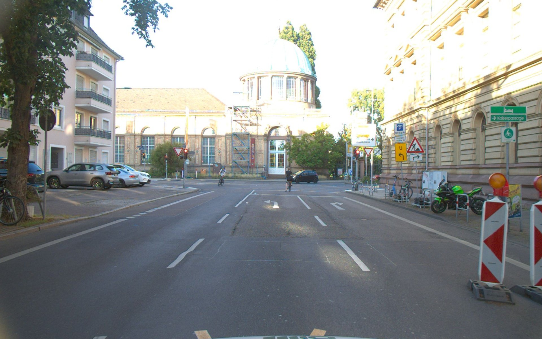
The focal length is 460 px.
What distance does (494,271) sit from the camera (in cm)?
588

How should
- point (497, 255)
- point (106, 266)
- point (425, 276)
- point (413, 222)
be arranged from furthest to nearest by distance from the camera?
point (413, 222) > point (106, 266) > point (425, 276) > point (497, 255)

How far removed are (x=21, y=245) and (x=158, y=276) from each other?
5013 mm

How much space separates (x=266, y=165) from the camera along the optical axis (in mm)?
71335

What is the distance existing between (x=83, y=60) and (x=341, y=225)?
91.5ft

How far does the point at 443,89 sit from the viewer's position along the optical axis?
2804 cm

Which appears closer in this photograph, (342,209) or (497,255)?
(497,255)

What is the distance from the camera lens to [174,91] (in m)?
80.0

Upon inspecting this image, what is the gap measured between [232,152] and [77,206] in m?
53.7

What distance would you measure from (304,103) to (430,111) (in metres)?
45.9

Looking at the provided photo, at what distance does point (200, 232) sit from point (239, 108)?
61623mm

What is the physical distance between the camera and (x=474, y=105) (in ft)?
77.9

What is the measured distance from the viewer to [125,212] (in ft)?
57.5

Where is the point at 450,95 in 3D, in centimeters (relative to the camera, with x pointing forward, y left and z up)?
(2615, -1006, 387)

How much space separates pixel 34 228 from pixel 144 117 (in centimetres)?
6402

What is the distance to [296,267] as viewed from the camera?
23.7 ft

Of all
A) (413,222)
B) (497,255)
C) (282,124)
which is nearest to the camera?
(497,255)

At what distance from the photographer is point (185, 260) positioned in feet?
25.6

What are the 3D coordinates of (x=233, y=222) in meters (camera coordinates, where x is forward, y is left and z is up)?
(13.77, 1.27, -1.60)

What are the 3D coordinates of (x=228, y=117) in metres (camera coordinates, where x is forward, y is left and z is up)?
(71.91, 7.37, 7.33)

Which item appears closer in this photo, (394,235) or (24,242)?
(24,242)

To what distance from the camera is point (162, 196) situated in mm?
26706
